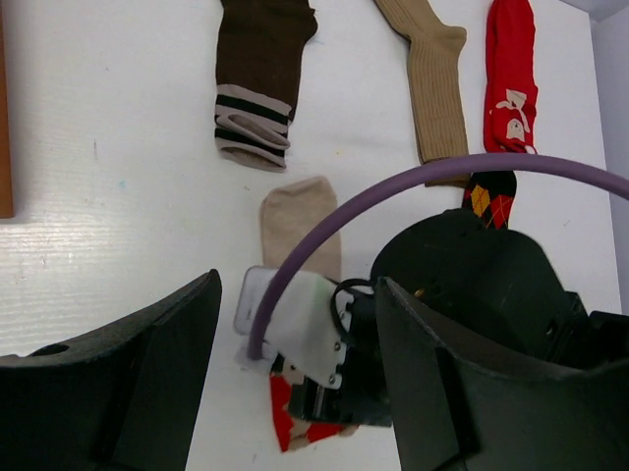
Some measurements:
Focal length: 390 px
Prompt: In the picture, if the dark brown striped-cuff sock at pixel (265, 34) slid a little to the right, would the sideways gap between the dark brown striped-cuff sock at pixel (265, 34) and the black-orange argyle sock at pixel (489, 191) widen?
Response: No.

Prompt: For a person standing opposite the camera and facing it, which side of the tan sock at pixel (437, 43) is the dark brown striped-cuff sock at pixel (265, 34) on from their point of view, left or right?
Response: Right.

